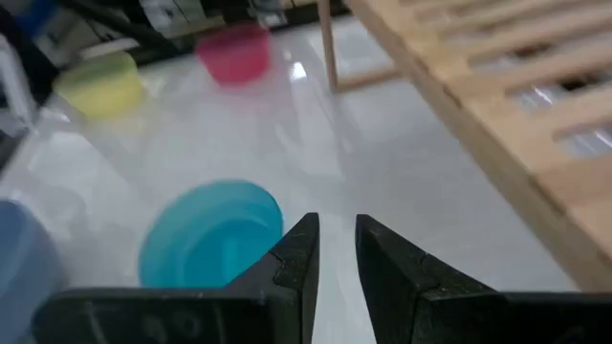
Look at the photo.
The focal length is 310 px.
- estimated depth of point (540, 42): 15 centimeters
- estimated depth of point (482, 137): 12 centimeters
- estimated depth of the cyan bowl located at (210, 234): 30 centimeters
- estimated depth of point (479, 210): 29 centimeters
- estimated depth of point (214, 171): 36 centimeters
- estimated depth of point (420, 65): 15 centimeters
